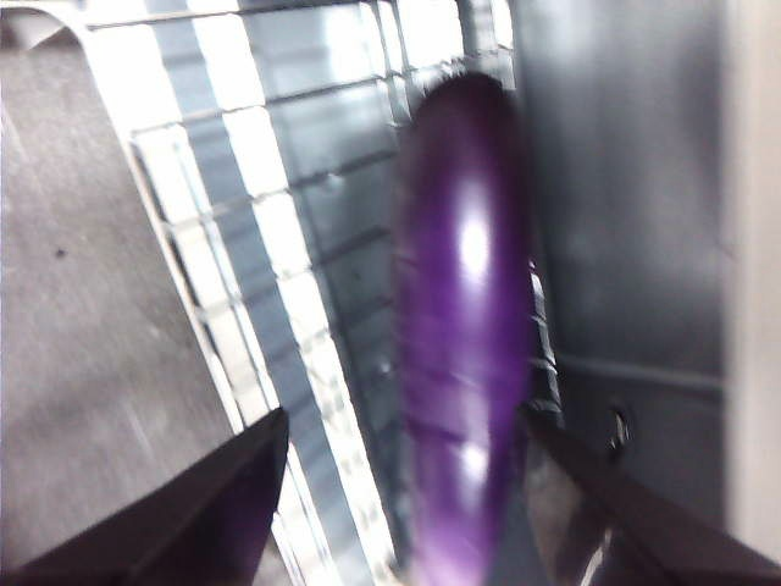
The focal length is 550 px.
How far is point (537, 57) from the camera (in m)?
0.258
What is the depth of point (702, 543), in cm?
7.0
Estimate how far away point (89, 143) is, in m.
0.186
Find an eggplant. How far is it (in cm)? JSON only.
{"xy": [464, 343], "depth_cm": 15.1}
